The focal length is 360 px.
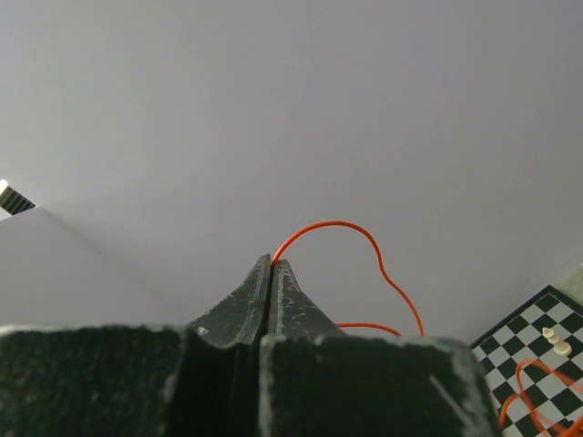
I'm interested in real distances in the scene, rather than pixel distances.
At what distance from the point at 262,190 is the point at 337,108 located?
0.201 meters

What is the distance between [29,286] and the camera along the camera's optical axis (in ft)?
1.855

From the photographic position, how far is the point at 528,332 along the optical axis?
69.7 cm

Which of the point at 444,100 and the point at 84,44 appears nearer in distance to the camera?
the point at 84,44

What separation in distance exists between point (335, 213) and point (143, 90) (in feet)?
1.340

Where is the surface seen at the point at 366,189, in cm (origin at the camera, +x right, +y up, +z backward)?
(14.7, 6.0, -68.6)

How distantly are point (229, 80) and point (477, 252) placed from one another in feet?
1.946

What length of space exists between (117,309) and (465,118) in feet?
2.406

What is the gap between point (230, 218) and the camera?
68.6cm

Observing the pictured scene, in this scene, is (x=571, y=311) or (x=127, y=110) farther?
(x=571, y=311)

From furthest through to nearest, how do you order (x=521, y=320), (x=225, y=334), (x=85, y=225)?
(x=521, y=320) > (x=85, y=225) > (x=225, y=334)

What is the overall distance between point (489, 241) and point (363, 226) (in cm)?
26.7

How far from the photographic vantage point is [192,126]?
63.1 cm

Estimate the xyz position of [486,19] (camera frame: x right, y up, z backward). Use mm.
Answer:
(337, 346, -605)

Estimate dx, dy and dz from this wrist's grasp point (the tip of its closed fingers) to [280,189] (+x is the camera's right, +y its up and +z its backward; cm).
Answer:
(-1.3, 7.6, -52.5)

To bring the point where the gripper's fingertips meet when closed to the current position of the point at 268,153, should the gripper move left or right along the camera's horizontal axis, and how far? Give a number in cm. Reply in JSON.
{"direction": "left", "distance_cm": 3.4}

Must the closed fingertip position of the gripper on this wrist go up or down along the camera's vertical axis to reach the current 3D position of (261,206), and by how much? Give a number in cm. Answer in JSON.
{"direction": "up", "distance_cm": 4.6}

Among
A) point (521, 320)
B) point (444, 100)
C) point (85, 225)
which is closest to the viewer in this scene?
point (444, 100)

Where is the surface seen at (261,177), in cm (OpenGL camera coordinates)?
(-5.3, 8.1, -66.5)

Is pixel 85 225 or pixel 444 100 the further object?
pixel 85 225

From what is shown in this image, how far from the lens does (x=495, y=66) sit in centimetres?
62.8

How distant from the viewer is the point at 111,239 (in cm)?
69.5

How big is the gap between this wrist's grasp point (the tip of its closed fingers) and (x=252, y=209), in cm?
53.9

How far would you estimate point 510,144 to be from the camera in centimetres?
67.1

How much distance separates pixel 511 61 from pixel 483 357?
1.899 feet

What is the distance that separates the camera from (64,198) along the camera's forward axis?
662mm

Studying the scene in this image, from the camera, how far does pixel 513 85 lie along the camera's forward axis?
0.639 m
